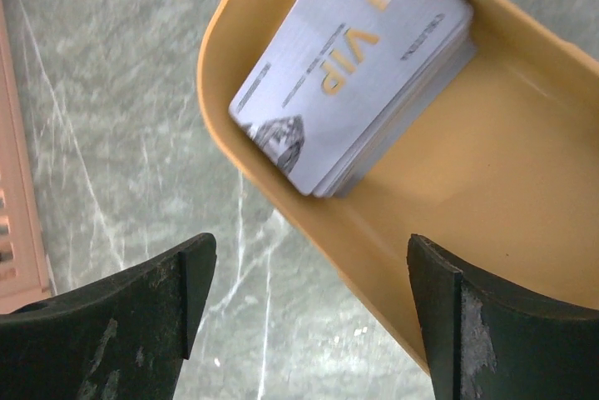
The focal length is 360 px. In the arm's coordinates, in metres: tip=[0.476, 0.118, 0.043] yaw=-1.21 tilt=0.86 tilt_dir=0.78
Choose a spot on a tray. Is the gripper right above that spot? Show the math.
Tray: at (522, 175)
Going straight down, the gripper lands at: (323, 237)
Gap right in the picture ≈ 0.077 m
Gap up in the picture ≈ 0.029 m
Picture right, in the arm's axes = (cos(yaw), sin(yaw)) = (cos(-1.21), sin(-1.21)) = (0.353, -0.936)
Picture up, in the arm's axes = (-sin(yaw), cos(yaw)) = (0.936, 0.353)
Move = gap right × picture right + gap up × picture up = 0.077 × (0.353, -0.936) + 0.029 × (0.936, 0.353) = (0.054, -0.062) m
Goal = tip + move = (0.476, 0.118) + (0.054, -0.062) = (0.530, 0.056) m
Distance to move = √(0.054² + (-0.062)²) = 0.082 m
Lined up (within 0.02 m)? 0.082 ≥ 0.02, so no
